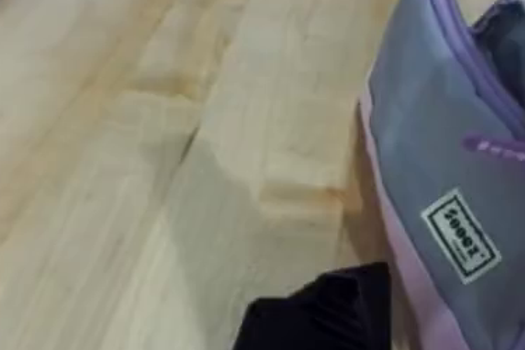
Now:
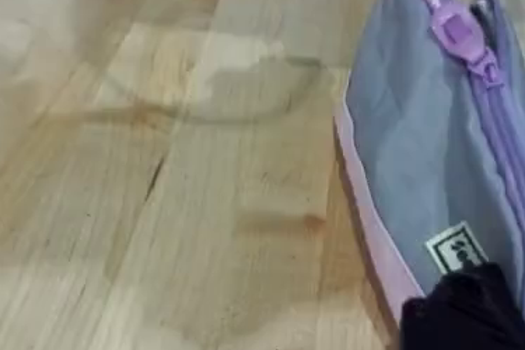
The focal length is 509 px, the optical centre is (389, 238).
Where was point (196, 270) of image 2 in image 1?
[223, 230]
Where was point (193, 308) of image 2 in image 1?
[219, 264]
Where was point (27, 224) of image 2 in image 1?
[71, 178]
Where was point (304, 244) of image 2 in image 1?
[324, 213]
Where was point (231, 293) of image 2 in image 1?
[254, 253]
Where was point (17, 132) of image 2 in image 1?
[65, 95]
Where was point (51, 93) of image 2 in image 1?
[96, 61]
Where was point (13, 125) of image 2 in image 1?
[61, 88]
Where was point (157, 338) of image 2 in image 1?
[184, 288]
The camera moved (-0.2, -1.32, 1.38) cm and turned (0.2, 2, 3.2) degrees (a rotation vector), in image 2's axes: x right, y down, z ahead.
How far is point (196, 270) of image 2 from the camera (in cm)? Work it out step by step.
Match in image 1: (223, 230)
Lens distortion: small
With the camera's turn undone = (223, 230) rotated by (-0.2, -2, -3.2) degrees = (203, 242)
Shift in y = 242 - 270 = -28 px
Pixels from centre = 242 - 238 = 4 px
Depth = (focal length × move down - pixels from centre × move ahead) / shift = (509 × (-1.32) - 4 × 1.38) / (-28) = (-671.88 - 5.52) / (-28) = -677.4 / (-28) = 24.2 cm
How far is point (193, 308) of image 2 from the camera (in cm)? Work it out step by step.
Match in image 1: (219, 264)
Lens distortion: small
With the camera's turn undone = (219, 264) rotated by (-0.2, -2, -3.2) degrees = (201, 276)
Shift in y = 276 - 308 = -32 px
Pixels from centre = 276 - 238 = 38 px
Depth = (focal length × move down - pixels from centre × move ahead) / shift = (509 × (-1.32) - 38 × 1.38) / (-32) = (-671.88 - 52.44) / (-32) = -724.32 / (-32) = 22.6 cm
